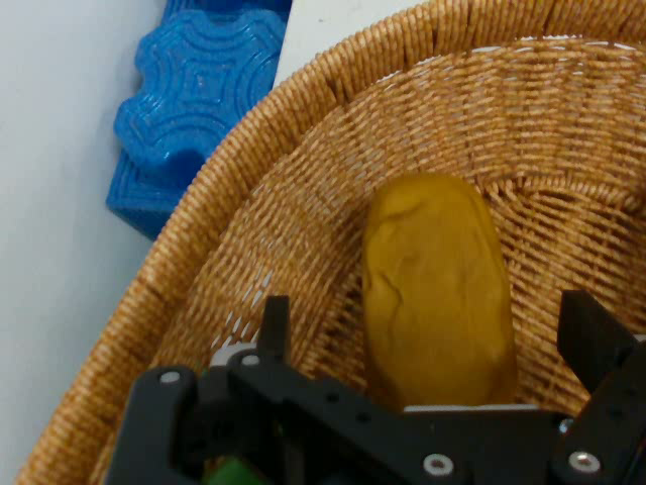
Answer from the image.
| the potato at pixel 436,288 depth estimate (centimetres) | 20 |
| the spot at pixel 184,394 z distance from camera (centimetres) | 12 |
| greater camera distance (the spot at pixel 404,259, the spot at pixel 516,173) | spot at pixel 516,173 |
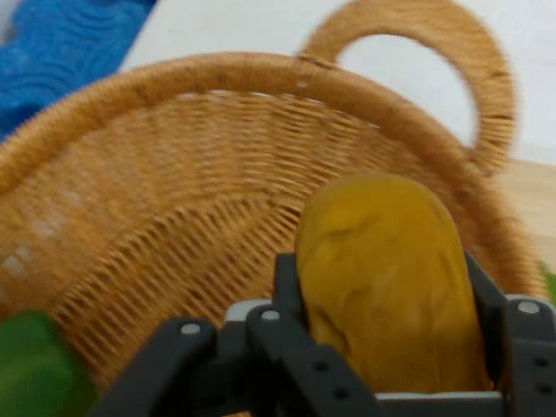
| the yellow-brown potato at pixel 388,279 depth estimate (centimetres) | 16 |
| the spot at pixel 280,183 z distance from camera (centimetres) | 38 |
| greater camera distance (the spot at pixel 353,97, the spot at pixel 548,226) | spot at pixel 548,226 |
